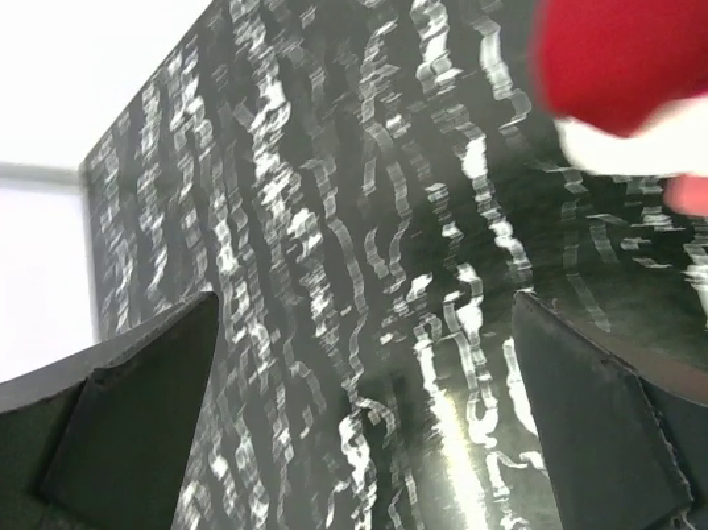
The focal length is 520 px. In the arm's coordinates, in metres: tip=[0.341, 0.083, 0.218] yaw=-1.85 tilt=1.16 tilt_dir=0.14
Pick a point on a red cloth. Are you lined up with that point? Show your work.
Red cloth: pixel (654, 23)
Spot straight below the gripper: (610, 303)
Gap right in the image ~ 0.070 m
Gap up in the image ~ 0.080 m
Image right, in the arm's axes = (cos(yaw), sin(yaw)) = (cos(-1.85), sin(-1.85)) = (-0.276, -0.961)
Image up, in the arm's axes = (-sin(yaw), cos(yaw)) = (0.961, -0.276)
Move = gap right * image right + gap up * image up = 0.070 * (-0.276, -0.961) + 0.080 * (0.961, -0.276) = (0.058, -0.089) m
Goal = tip + move = (0.341, 0.083) + (0.058, -0.089) = (0.399, -0.006) m
Distance to move = sqrt(0.058**2 + (-0.089)**2) = 0.106 m
Lined up (within 0.02 m)? 0.106 >= 0.02, so no
